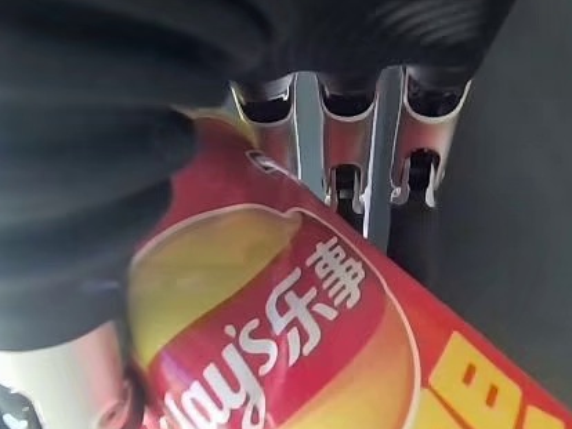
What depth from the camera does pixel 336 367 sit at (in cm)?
8.4

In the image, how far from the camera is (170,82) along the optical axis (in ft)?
0.203

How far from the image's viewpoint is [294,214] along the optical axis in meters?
0.105

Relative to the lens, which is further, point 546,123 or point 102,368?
point 546,123

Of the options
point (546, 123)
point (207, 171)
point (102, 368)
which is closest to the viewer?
point (102, 368)

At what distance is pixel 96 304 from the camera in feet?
0.254

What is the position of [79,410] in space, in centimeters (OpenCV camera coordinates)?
(-3.9, 3.7, 8.2)

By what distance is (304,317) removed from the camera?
0.293 ft

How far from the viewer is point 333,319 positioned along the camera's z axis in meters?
0.089

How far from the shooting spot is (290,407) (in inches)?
3.20

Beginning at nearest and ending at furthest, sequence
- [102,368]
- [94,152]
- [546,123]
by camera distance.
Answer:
[94,152] < [102,368] < [546,123]

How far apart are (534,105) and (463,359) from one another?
0.389 meters

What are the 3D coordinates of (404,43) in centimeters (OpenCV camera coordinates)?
(2.0, -2.8, 7.4)

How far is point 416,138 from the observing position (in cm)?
12.2

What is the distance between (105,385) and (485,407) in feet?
0.243

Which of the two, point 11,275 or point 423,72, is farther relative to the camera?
point 423,72

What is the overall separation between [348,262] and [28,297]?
0.201 ft

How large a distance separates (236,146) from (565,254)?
39.1 centimetres

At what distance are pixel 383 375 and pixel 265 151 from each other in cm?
7.0

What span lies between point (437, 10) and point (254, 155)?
60 millimetres

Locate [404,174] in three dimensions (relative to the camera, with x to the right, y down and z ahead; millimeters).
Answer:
(37, -12, 135)

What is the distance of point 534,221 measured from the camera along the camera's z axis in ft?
1.319

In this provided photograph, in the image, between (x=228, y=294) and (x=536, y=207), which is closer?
(x=228, y=294)
